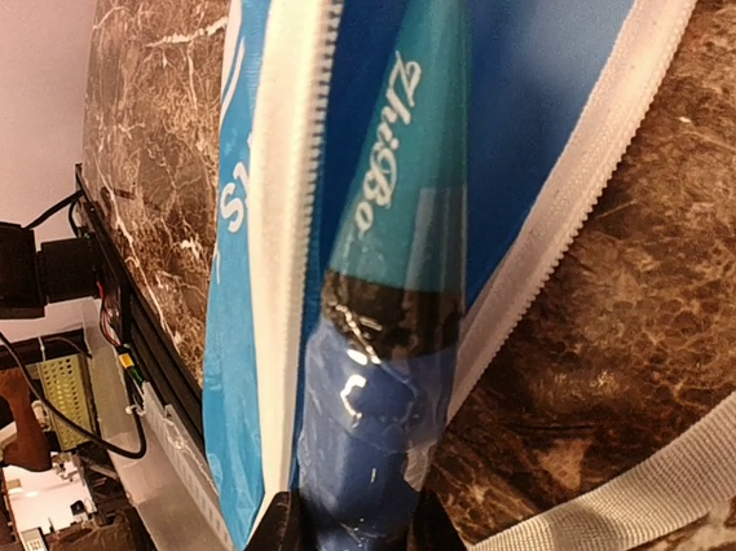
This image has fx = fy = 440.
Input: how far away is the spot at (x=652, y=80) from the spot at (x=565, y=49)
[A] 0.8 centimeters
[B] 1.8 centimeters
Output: B
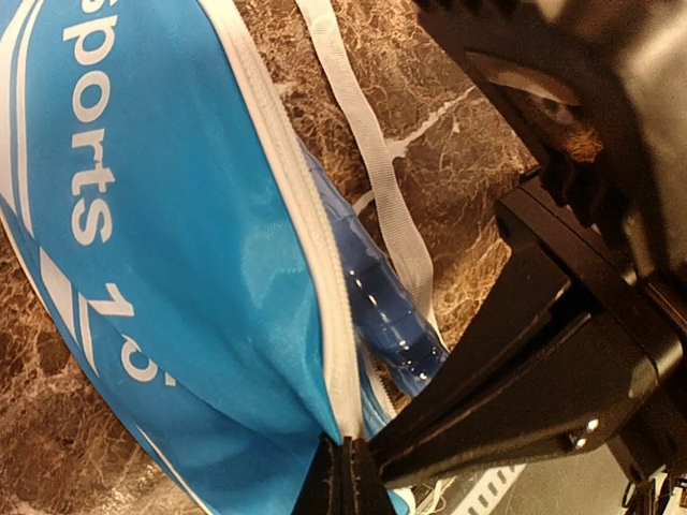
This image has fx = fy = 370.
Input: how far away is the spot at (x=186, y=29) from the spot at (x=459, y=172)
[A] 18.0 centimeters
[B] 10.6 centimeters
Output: A
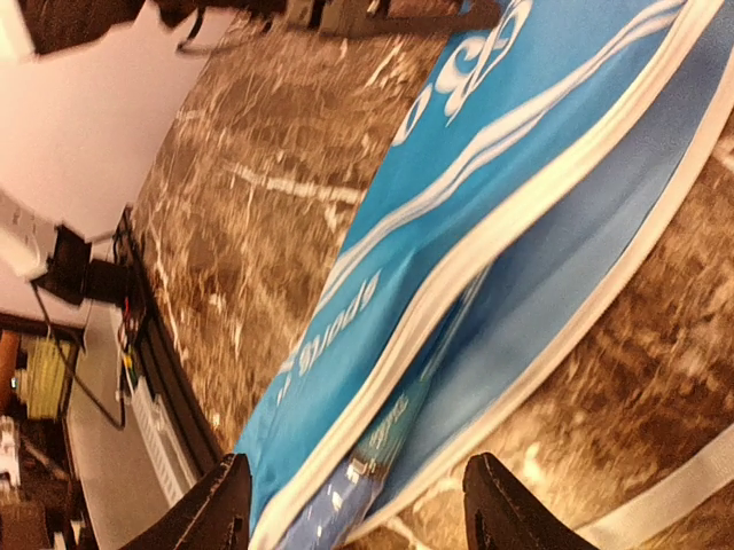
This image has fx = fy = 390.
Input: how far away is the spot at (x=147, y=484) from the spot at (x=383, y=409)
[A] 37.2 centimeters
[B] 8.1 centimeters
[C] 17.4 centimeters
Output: A
